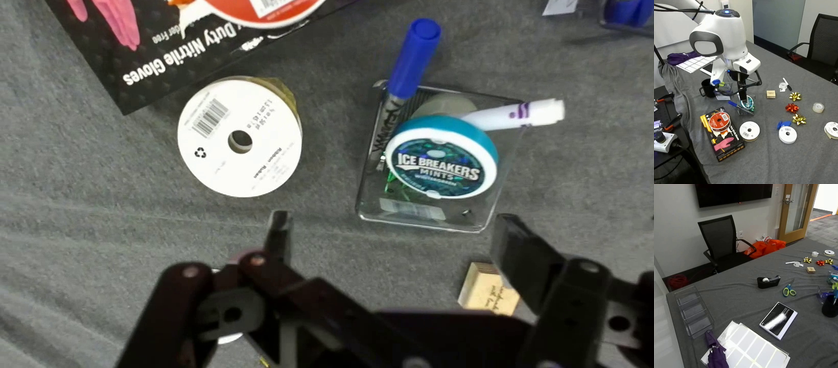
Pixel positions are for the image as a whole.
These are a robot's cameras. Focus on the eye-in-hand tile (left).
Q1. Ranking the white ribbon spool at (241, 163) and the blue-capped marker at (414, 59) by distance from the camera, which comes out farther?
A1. white ribbon spool

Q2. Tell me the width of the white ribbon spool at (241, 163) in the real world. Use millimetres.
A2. 101

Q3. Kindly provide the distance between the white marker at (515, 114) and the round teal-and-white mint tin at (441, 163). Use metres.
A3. 0.052

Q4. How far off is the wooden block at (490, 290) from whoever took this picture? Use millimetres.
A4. 381

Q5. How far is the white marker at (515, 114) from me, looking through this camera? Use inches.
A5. 9.0

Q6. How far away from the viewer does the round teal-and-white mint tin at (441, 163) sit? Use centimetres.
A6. 24.6

